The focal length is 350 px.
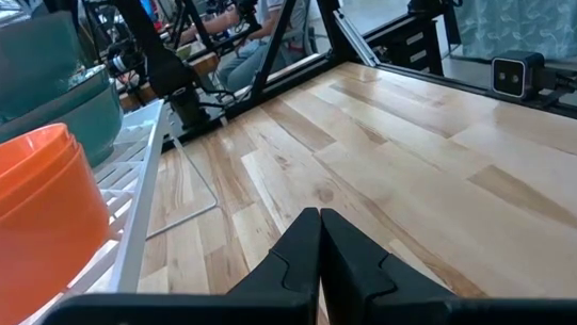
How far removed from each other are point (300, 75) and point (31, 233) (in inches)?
27.44

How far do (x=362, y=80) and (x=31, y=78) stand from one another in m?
0.524

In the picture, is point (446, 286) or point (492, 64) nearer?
point (446, 286)

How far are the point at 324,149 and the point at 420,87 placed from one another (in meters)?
0.190

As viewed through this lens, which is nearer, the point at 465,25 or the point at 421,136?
the point at 421,136

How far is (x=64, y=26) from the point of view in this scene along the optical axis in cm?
29.7

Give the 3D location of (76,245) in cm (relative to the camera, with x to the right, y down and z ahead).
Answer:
(-10.0, 3.9, 16.2)

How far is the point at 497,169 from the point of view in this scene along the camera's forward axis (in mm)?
332

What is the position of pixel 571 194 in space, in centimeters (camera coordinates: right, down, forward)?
(23.3, 2.6, 27.8)

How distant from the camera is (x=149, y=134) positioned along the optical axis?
0.345 meters

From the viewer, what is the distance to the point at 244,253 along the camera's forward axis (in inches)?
14.72

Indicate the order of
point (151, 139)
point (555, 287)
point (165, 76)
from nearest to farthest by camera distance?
point (555, 287)
point (151, 139)
point (165, 76)

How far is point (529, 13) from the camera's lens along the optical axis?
245.1 cm

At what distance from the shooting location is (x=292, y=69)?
0.820m

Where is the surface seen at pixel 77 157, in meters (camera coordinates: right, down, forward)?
(-0.106, -0.003, 0.174)

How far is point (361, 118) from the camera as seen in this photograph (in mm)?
530

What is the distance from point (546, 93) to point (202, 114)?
1.941 ft

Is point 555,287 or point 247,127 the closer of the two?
point 555,287

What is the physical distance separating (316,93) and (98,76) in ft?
1.504

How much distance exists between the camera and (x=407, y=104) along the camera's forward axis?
0.509m

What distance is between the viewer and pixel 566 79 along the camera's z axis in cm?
35.9

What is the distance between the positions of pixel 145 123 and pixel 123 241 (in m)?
0.244

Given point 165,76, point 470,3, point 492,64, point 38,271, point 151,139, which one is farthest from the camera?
point 470,3
